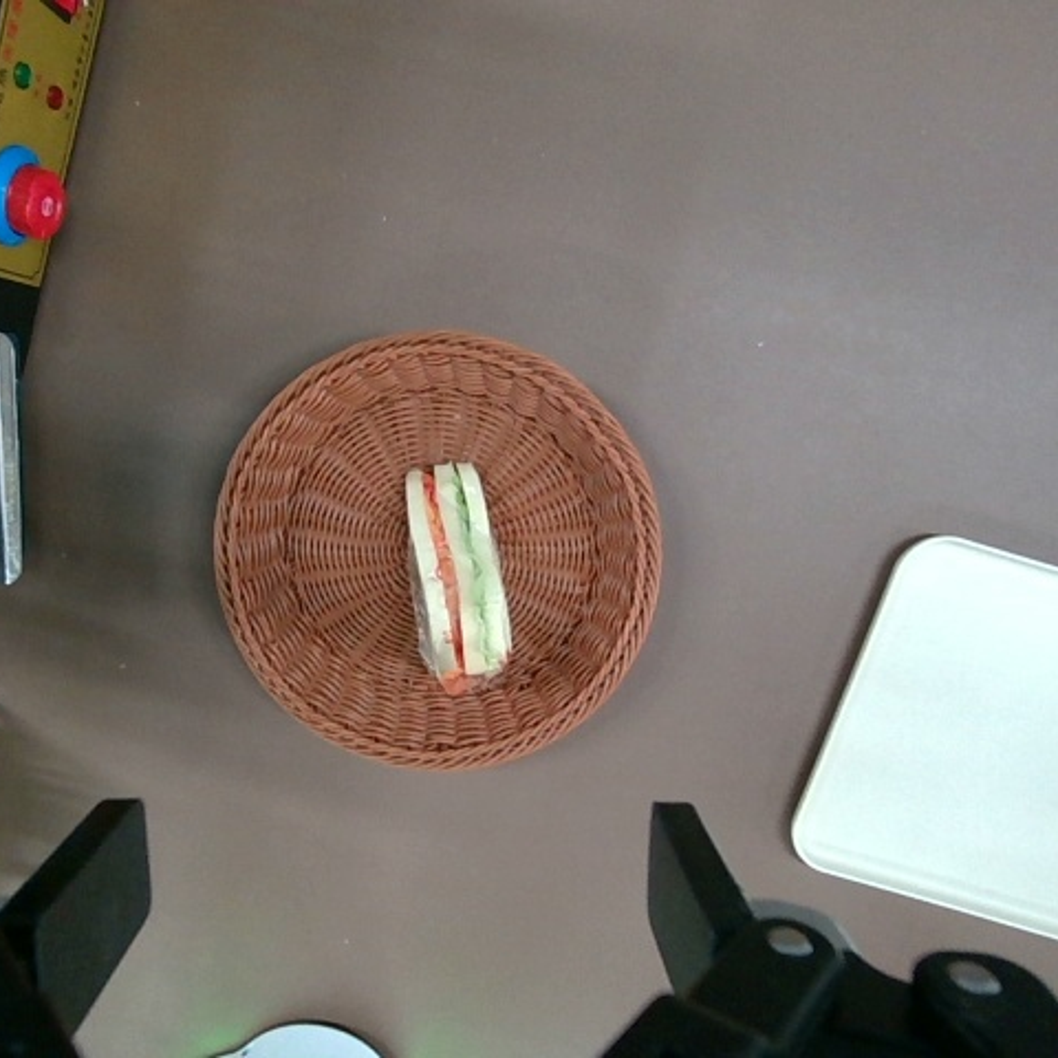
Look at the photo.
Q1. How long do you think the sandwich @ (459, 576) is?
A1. 14.7 centimeters

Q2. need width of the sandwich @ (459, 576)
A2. 5.4 centimeters

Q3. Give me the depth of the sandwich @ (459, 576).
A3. 52.5 centimeters

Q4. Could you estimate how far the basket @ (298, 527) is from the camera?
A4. 60.6 centimeters

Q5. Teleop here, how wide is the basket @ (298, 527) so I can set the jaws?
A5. 29.2 centimeters

